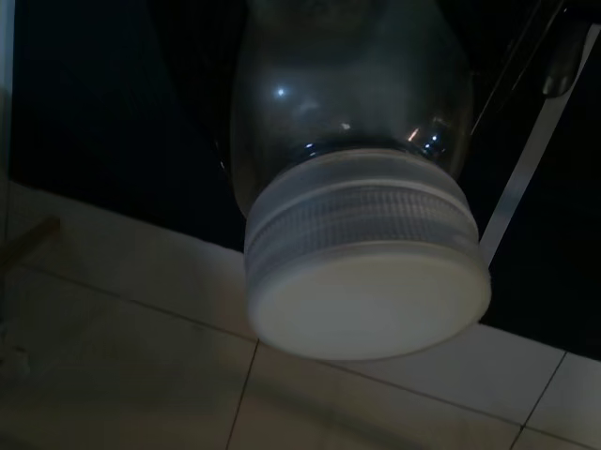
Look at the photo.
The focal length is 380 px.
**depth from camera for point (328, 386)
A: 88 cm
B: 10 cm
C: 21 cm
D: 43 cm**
A

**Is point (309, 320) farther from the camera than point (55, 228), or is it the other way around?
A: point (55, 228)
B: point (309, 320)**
A

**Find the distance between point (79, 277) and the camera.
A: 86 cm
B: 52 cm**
A

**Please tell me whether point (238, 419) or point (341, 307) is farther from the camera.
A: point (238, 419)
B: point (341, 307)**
A

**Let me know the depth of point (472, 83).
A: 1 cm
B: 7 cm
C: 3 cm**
B

